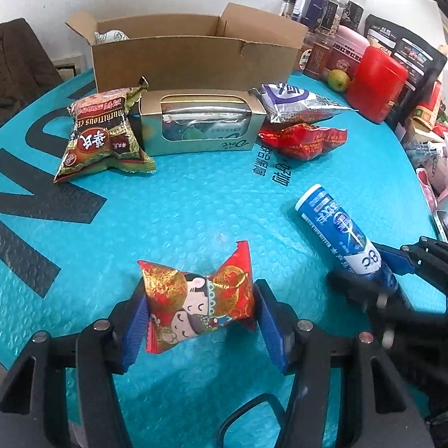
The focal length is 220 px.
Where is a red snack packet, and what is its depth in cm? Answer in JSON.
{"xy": [189, 305], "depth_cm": 9.2}
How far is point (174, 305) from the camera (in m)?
0.094
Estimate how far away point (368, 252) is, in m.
0.118
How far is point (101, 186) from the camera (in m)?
0.155
